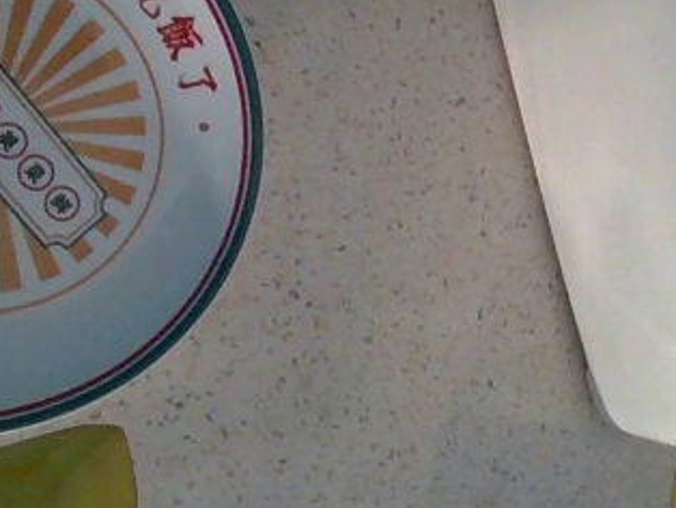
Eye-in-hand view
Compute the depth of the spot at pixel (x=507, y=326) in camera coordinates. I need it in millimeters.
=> 389 millimeters
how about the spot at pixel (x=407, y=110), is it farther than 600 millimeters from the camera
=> no
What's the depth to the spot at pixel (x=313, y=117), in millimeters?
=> 330 millimeters
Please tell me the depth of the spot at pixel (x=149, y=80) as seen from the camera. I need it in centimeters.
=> 28.6 centimeters
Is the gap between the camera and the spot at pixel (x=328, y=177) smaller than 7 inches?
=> no
